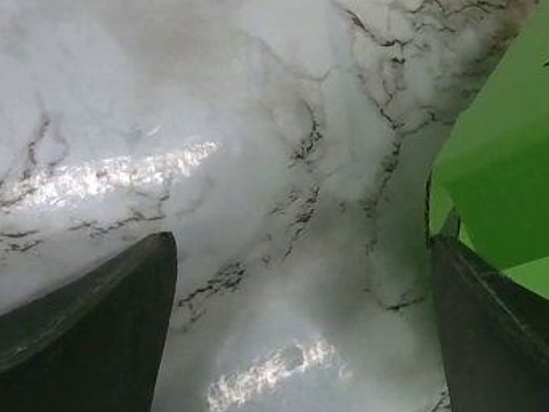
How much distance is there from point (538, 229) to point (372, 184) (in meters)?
0.07

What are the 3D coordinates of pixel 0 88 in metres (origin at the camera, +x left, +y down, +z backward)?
(0.060, -0.026, -0.142)

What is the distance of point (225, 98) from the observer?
0.17 m

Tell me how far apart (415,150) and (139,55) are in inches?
3.98

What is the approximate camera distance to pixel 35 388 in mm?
82

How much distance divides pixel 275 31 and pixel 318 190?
0.05m

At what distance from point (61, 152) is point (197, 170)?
34mm

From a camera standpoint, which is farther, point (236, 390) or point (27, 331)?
point (236, 390)

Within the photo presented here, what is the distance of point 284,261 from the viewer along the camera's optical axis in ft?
0.58

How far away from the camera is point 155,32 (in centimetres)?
16.5

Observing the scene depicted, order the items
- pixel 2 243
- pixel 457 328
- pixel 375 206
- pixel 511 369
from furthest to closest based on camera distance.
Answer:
pixel 375 206 > pixel 2 243 > pixel 457 328 > pixel 511 369

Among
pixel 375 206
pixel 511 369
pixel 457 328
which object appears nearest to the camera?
pixel 511 369

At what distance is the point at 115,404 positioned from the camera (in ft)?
0.36

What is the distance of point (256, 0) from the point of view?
0.18m

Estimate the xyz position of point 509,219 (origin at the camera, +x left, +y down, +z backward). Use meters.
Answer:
(-0.052, 0.003, -0.135)

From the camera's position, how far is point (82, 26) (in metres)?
0.15

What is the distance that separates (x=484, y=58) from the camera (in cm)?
24.6

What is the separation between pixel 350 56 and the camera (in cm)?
20.4

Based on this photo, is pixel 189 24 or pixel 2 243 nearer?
pixel 2 243

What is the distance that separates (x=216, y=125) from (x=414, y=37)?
0.09 m

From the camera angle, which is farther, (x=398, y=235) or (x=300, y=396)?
(x=398, y=235)

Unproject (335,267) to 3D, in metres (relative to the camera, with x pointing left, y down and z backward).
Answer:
(-0.019, 0.018, -0.187)
